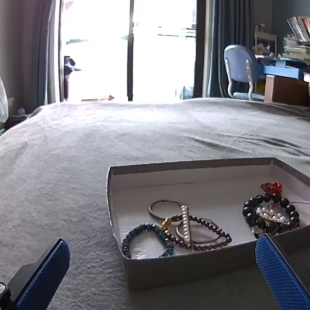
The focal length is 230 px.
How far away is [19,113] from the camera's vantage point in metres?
2.065

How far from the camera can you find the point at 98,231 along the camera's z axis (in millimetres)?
241

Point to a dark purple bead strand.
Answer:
(207, 232)

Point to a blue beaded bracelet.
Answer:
(142, 236)

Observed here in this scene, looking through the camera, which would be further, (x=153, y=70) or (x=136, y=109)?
(x=153, y=70)

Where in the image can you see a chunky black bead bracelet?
(271,213)

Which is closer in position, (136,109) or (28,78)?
(136,109)

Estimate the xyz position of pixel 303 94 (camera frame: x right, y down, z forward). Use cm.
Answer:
(89.1, -38.9, 116.5)

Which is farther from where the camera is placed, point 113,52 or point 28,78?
point 113,52

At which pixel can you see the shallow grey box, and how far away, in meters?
(185, 270), 0.168 meters

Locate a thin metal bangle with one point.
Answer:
[164, 208]

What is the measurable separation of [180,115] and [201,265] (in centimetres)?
74.2

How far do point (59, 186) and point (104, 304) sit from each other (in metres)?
0.224

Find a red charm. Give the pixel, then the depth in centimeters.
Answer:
(272, 186), 33.1 centimeters

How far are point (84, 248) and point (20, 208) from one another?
12.5 cm

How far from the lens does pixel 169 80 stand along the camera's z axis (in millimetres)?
2734

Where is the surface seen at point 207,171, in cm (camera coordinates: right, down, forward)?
(8.5, 2.5, 36.4)

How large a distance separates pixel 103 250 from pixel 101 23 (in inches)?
117.53

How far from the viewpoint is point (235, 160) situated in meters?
0.374

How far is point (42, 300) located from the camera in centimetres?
6.9

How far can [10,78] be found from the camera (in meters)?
1.976

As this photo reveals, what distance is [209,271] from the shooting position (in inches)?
6.92

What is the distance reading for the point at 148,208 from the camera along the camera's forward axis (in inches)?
11.43
